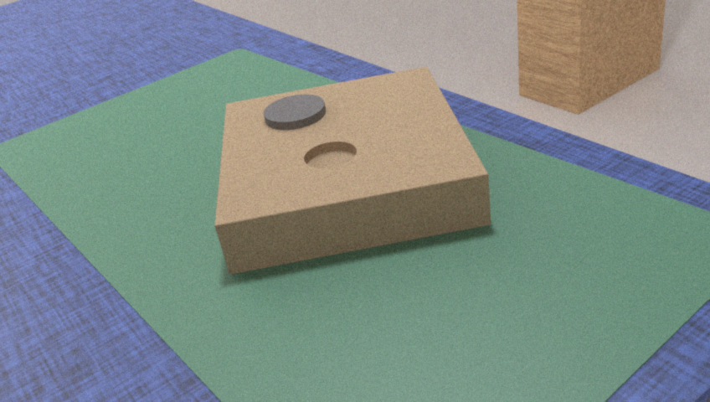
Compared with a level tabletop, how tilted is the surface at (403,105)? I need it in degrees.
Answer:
0
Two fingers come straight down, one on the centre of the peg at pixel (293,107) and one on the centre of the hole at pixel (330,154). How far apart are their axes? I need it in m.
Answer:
0.08
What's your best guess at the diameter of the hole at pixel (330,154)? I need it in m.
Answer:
0.04
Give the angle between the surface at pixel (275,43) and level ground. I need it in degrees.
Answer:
0
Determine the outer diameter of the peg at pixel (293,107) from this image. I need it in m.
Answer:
0.05
